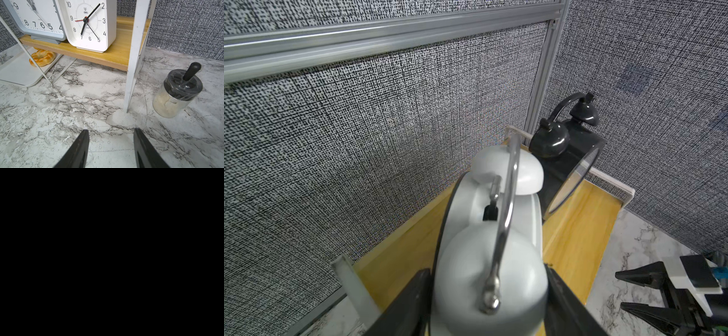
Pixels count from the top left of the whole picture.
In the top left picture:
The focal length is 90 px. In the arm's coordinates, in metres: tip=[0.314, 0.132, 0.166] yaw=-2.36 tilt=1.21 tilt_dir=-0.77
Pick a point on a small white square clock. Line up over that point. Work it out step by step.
Small white square clock: at (89, 24)
Spot straight below the gripper: (114, 157)
Error right in the image ≈ -0.037 m
Error up in the image ≈ 0.144 m
Image right, in the arm's axes = (cos(yaw), sin(yaw)) = (cos(-2.36), sin(-2.36)) = (-0.710, -0.704)
Image up, in the arm's axes = (-sin(yaw), cos(yaw)) = (0.704, -0.710)
Move = error right × image right + error up × image up = -0.037 × (-0.710, -0.704) + 0.144 × (0.704, -0.710) = (0.128, -0.076) m
Target = tip + move = (0.314, 0.132) + (0.128, -0.076) = (0.442, 0.056) m
Distance to move = √(0.128² + (-0.076)²) = 0.149 m
Lined up already (within 0.02 m)? 0.149 ≥ 0.02, so no
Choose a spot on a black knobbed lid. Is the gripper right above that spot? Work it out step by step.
Black knobbed lid: at (176, 94)
Spot straight below the gripper: (114, 157)
Error right in the image ≈ 0.128 m
Error up in the image ≈ 0.085 m
Image right, in the arm's axes = (cos(yaw), sin(yaw)) = (cos(-2.36), sin(-2.36)) = (-0.710, -0.704)
Image up, in the arm's axes = (-sin(yaw), cos(yaw)) = (0.704, -0.710)
Move = error right × image right + error up × image up = 0.128 × (-0.710, -0.704) + 0.085 × (0.704, -0.710) = (-0.031, -0.150) m
Target = tip + move = (0.314, 0.132) + (-0.031, -0.150) = (0.283, -0.018) m
Distance to move = √((-0.031)² + (-0.150)²) = 0.153 m
Lined up (within 0.02 m)? 0.153 ≥ 0.02, so no
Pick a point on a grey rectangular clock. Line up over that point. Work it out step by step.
Grey rectangular clock: at (38, 18)
Spot straight below the gripper: (114, 157)
Error right in the image ≈ -0.153 m
Error up in the image ≈ 0.191 m
Image right, in the arm's axes = (cos(yaw), sin(yaw)) = (cos(-2.36), sin(-2.36)) = (-0.710, -0.704)
Image up, in the arm's axes = (-sin(yaw), cos(yaw)) = (0.704, -0.710)
Move = error right × image right + error up × image up = -0.153 × (-0.710, -0.704) + 0.191 × (0.704, -0.710) = (0.243, -0.028) m
Target = tip + move = (0.314, 0.132) + (0.243, -0.028) = (0.557, 0.104) m
Distance to move = √(0.243² + (-0.028)²) = 0.245 m
Lined up already (within 0.02 m)? 0.245 ≥ 0.02, so no
